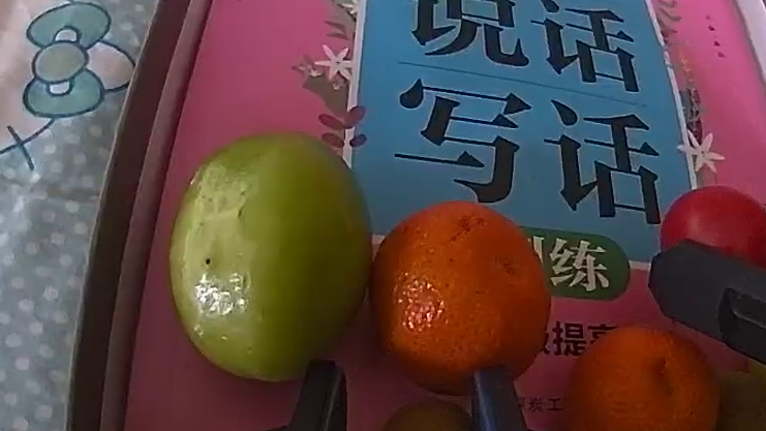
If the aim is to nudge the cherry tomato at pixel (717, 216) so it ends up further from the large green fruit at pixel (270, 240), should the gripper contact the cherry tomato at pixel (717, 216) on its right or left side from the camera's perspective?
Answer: left
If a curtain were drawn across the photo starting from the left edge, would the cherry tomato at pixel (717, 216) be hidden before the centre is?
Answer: no
